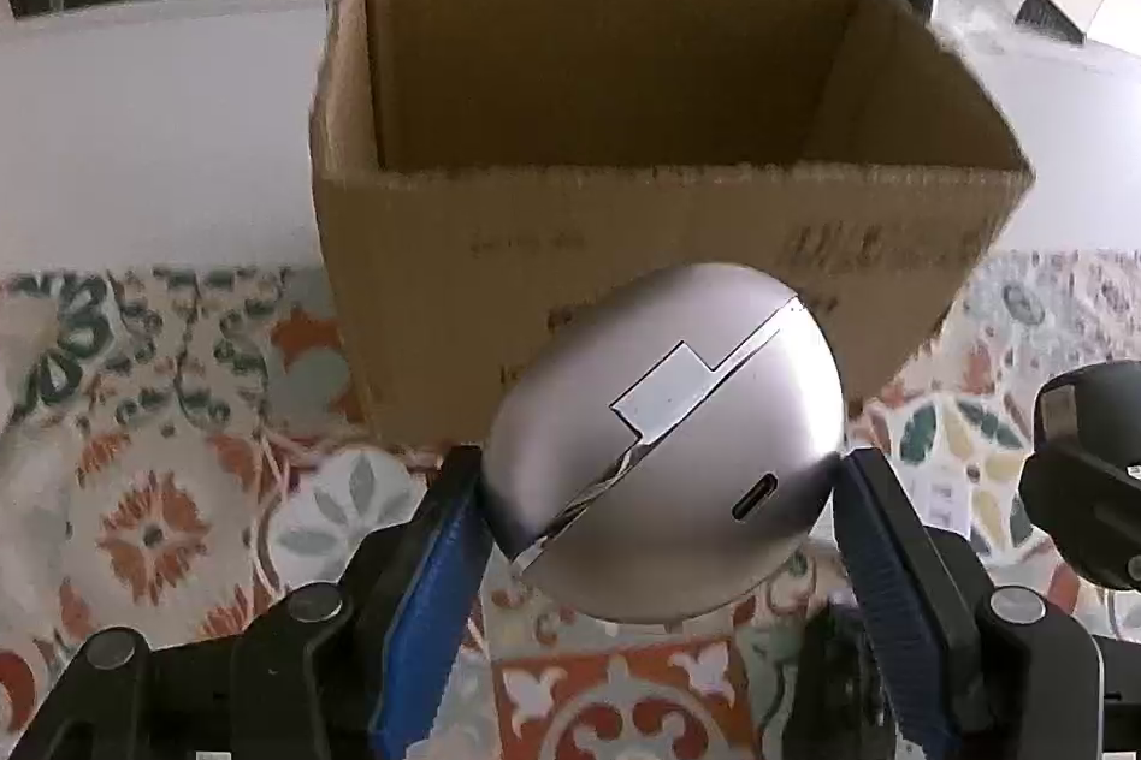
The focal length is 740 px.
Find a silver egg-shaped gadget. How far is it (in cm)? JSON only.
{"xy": [668, 441], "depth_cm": 10.1}
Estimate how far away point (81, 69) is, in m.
0.41
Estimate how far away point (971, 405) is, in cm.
35.8
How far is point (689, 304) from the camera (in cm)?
11.1
